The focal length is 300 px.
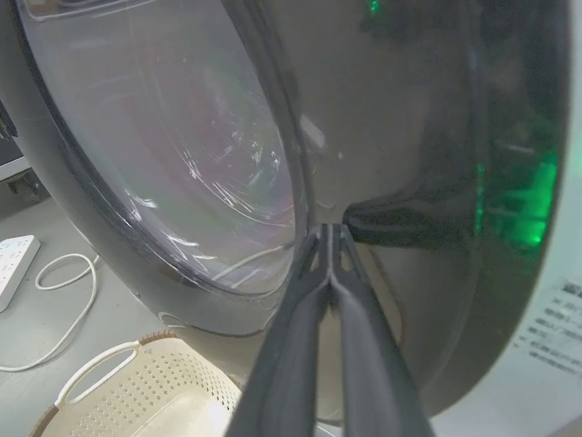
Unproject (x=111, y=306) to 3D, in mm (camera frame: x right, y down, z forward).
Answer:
(-403, 197, 704)

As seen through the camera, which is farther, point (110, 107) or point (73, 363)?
point (73, 363)

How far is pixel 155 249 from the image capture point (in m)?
0.35

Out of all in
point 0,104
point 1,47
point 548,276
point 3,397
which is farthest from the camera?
point 3,397

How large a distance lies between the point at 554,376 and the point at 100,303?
2.689 ft

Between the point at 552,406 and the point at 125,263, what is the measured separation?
0.39 metres

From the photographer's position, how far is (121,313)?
0.69 meters

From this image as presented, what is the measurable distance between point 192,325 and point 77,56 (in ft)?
0.84

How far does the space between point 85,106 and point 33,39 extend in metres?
0.06

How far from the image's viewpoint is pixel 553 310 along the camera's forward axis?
0.10 m

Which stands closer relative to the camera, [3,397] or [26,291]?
[3,397]

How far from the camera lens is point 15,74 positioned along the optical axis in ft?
0.93

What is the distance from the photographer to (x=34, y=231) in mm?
935

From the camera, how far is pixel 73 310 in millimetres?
703

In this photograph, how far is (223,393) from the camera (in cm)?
48.5

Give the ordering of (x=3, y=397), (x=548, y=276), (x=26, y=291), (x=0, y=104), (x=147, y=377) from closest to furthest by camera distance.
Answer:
1. (x=548, y=276)
2. (x=0, y=104)
3. (x=147, y=377)
4. (x=3, y=397)
5. (x=26, y=291)

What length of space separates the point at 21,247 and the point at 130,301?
39.5 centimetres

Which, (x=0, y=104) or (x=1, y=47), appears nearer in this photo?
(x=1, y=47)

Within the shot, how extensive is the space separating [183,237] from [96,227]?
0.381ft

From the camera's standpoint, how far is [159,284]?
0.33 metres

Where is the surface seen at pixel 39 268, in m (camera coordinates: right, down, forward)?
(-0.647, 0.129, 0.813)

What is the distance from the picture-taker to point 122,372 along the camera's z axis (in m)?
0.46

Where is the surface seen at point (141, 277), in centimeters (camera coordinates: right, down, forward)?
(-16.6, 6.6, 34.8)
